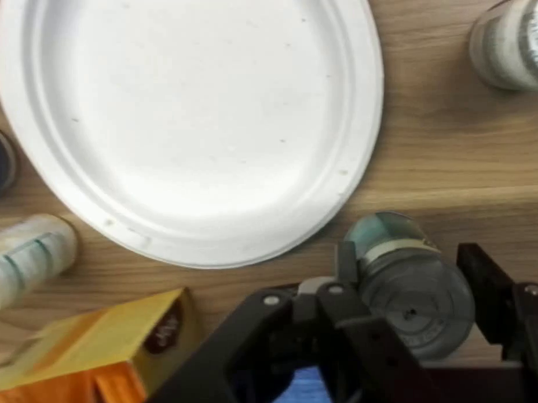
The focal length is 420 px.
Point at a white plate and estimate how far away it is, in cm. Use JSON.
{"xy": [191, 106], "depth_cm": 25.8}
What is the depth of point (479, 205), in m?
0.266
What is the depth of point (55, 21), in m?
0.235
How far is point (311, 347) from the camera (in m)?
0.118
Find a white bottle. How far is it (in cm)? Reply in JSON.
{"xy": [26, 253], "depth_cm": 24.9}
